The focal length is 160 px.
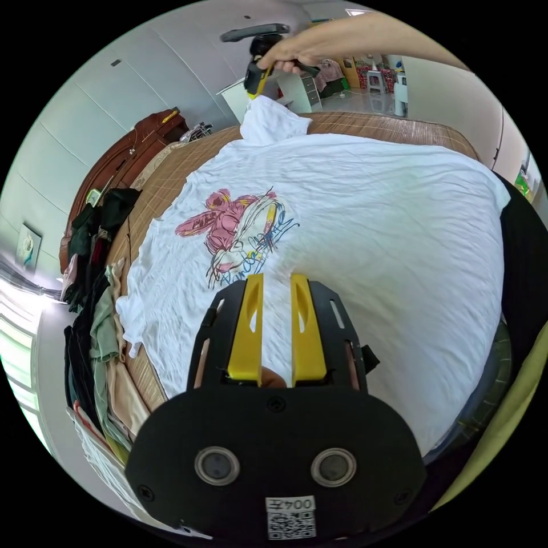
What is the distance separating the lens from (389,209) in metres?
0.189

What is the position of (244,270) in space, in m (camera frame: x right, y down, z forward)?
(-0.051, -0.016, 0.260)

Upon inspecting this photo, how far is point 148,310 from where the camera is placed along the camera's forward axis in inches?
12.98

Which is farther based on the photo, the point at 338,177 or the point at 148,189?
the point at 148,189

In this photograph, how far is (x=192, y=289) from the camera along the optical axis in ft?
0.973

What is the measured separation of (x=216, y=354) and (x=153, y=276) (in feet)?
1.418

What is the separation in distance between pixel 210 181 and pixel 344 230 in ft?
1.486

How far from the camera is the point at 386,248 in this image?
0.569 feet

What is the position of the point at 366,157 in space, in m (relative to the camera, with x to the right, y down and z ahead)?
(0.184, -0.249, 0.240)

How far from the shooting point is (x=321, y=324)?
8.1cm

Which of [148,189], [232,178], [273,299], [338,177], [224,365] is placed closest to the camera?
[224,365]

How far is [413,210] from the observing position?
0.541ft

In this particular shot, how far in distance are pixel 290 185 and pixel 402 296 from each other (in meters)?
0.278

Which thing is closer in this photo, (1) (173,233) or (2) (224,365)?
(2) (224,365)

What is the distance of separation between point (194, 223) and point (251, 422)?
1.446 ft

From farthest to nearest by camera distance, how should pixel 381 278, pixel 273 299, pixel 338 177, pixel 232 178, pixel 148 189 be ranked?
pixel 148 189, pixel 232 178, pixel 338 177, pixel 273 299, pixel 381 278

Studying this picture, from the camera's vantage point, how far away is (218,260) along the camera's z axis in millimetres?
295

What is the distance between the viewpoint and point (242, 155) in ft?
1.373

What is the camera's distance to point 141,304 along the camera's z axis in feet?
1.137

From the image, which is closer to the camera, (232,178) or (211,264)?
(211,264)

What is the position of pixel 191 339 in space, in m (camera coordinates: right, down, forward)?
(-0.151, 0.105, 0.255)

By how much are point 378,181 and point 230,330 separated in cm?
30.9

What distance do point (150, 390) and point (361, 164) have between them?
685 mm
